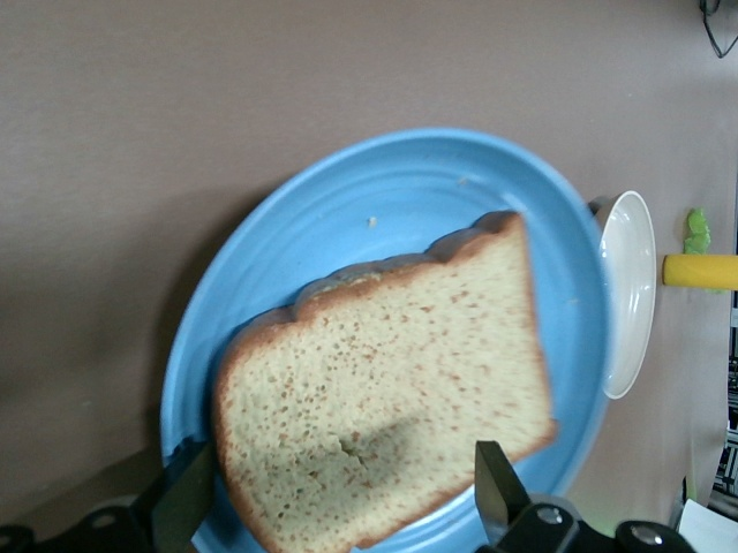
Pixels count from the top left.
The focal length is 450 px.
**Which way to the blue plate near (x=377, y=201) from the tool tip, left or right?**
Aligning the TCP with the blue plate near (x=377, y=201) requires a shift to the right.

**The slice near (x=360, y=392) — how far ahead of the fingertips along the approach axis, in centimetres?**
In the gripper's forward direction, the gap from the tips to the slice near (x=360, y=392) measures 0.6 centimetres.

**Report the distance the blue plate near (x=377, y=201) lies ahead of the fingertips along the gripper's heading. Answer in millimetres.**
The approach-axis offset between the TCP and the blue plate near (x=377, y=201) is 32 millimetres.

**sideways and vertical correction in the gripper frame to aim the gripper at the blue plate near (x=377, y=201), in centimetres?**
In the gripper frame, pointing the fingers straight at the blue plate near (x=377, y=201) calls for a shift of 1.2 centimetres to the right and 9.4 centimetres up.

